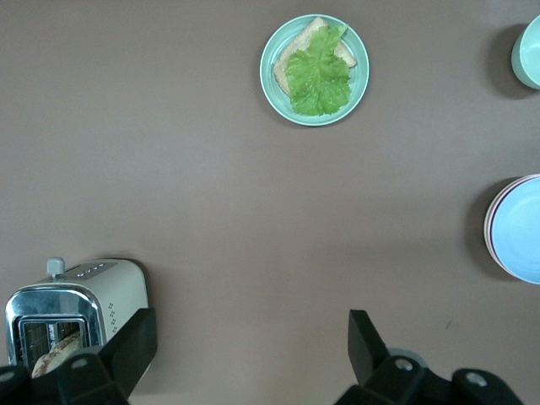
Query: The blue plate at x=519, y=228 — depth?
Result: approx. 0.611 metres
Query: Has the spot at pixel x=295, y=165 got more than 0.4 metres of space between it and the camera? Yes or no?
Result: yes
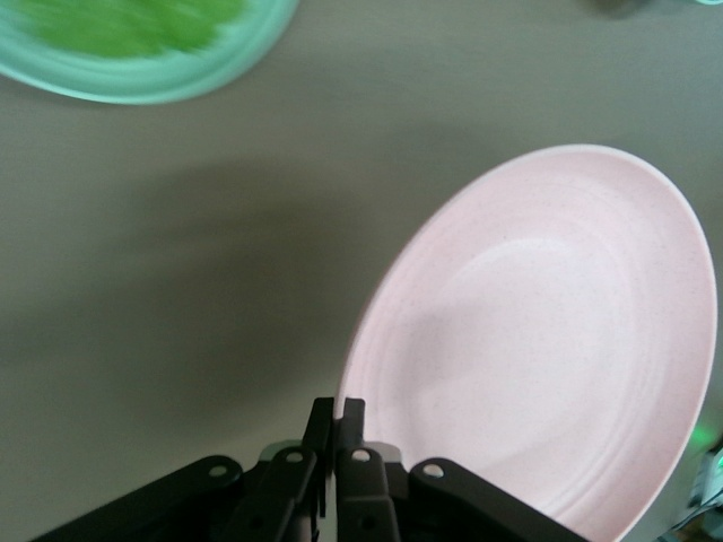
Query: The pink plate at x=542, y=339 — depth?
Result: approx. 0.188 metres
Query: Has the spot at pixel x=480, y=194 got more than 0.068 metres of space between it and the camera? Yes or no?
Result: yes
